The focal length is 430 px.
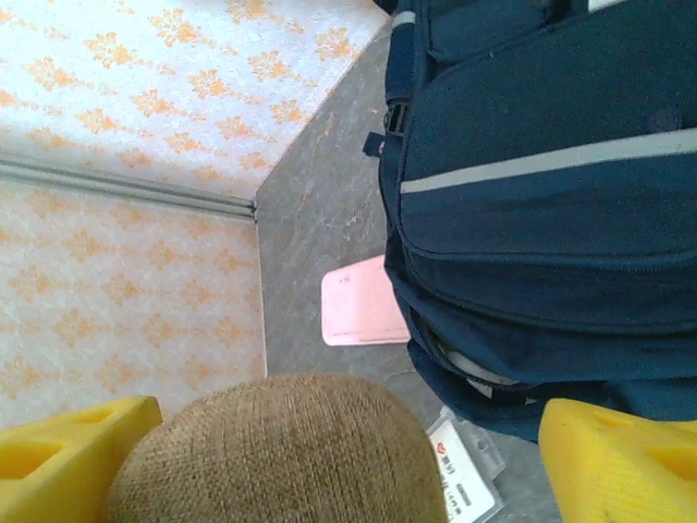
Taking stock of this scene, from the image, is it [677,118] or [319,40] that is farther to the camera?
[319,40]

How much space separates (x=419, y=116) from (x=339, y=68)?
0.994 feet

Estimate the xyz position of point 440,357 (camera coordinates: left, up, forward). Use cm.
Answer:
(-5.8, -6.7, 28.4)

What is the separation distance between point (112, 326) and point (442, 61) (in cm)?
64.1

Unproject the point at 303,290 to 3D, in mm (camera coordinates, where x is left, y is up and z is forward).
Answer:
(74, -48, 634)

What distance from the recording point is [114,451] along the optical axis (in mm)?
75

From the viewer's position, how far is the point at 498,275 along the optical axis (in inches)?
10.62

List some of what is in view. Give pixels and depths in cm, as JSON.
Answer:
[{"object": "white packet", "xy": [463, 473], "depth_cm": 35.8}, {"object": "backpack", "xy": [545, 163], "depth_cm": 23.5}]

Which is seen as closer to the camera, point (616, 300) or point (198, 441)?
point (198, 441)

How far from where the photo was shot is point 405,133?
36.1cm

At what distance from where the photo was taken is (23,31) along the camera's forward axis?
1.634ft

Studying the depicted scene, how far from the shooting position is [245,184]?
844 mm

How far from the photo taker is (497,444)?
0.340m

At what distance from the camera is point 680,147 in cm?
18.5

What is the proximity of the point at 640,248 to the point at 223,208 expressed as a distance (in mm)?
786

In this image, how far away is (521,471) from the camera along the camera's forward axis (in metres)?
0.320

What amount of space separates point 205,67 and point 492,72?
0.423 meters

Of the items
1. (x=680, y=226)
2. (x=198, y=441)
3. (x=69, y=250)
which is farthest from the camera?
(x=69, y=250)
